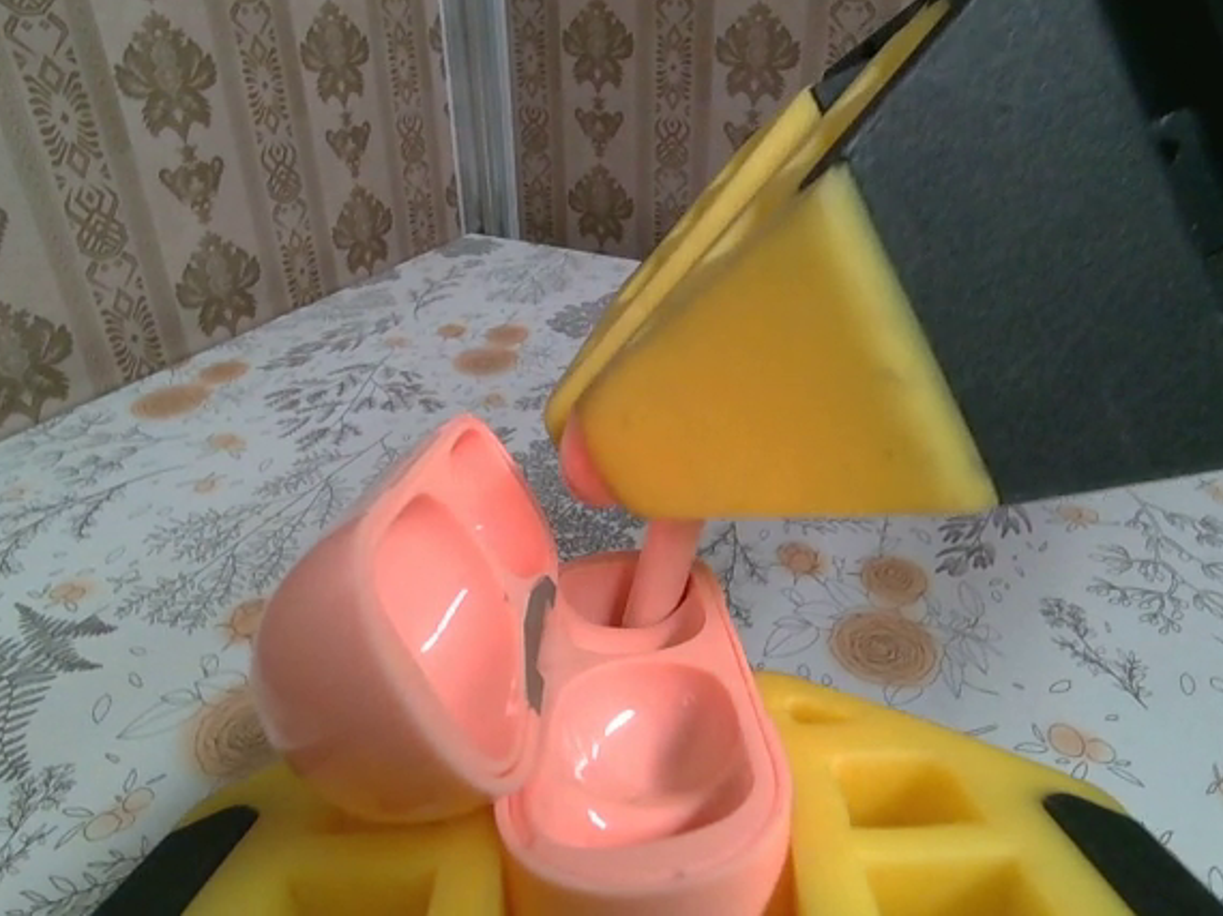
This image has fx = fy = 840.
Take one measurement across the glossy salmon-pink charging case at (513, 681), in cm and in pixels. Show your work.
Actual span: about 4.0 cm
Edges: (311, 552), (786, 856)
Apparent span = sqrt((786 - 311)^2 + (856 - 552)^2) = 564 px
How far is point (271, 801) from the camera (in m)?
0.07
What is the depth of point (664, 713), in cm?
7.5
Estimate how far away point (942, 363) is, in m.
0.07
